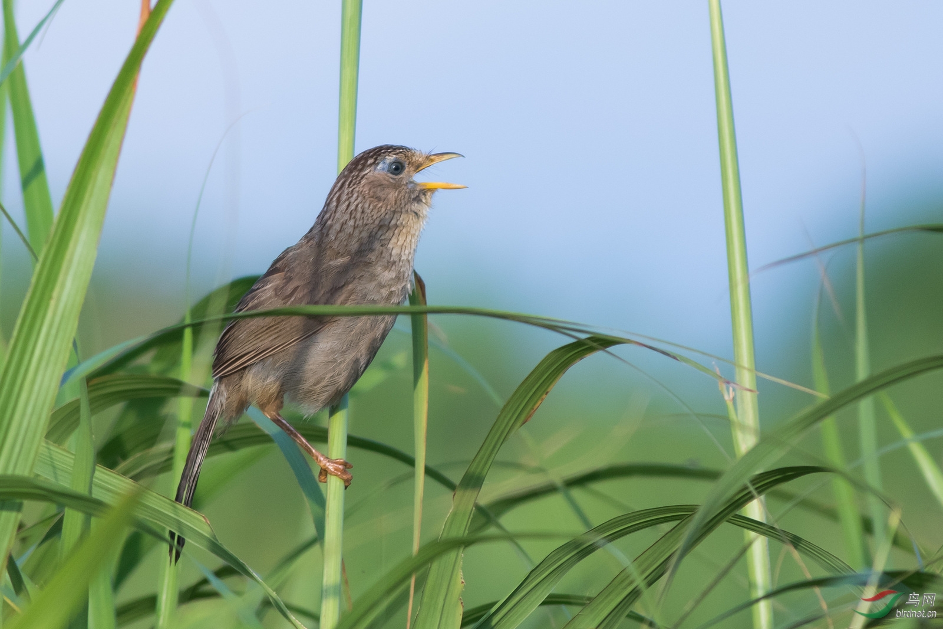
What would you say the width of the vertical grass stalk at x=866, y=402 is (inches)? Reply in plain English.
To fit around the vertical grass stalk at x=866, y=402, the fingers should spread 0.3 inches.
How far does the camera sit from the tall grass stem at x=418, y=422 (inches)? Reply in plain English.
The z-distance from the camera to the tall grass stem at x=418, y=422 is 13.5 inches.
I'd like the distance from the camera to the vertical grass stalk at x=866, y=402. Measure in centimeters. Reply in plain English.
The distance between the lens and the vertical grass stalk at x=866, y=402 is 31.5 centimeters.
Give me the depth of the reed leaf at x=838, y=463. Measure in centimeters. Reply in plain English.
The reed leaf at x=838, y=463 has a depth from the camera of 32.5 centimeters.
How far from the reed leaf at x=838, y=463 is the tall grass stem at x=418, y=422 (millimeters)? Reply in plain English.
The distance separating the tall grass stem at x=418, y=422 and the reed leaf at x=838, y=463 is roughly 152 millimeters.
